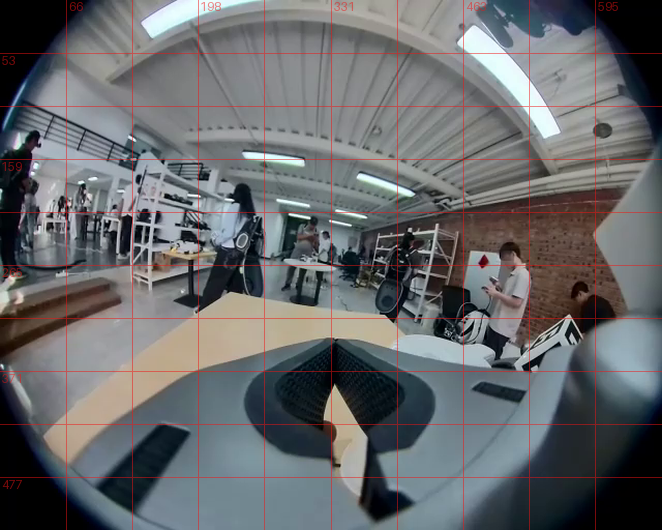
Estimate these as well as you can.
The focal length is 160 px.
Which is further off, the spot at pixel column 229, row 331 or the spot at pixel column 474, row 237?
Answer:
spot at pixel column 474, row 237
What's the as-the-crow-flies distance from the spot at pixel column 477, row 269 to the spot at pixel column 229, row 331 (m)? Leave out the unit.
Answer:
2.76
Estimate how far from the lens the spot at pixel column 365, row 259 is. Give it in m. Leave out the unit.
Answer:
5.54
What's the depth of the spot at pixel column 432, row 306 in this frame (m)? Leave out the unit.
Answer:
2.64
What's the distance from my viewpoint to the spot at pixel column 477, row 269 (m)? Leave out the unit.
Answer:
1.76
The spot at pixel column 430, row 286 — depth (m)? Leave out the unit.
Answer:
3.22
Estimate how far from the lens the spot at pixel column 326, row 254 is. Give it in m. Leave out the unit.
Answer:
4.79
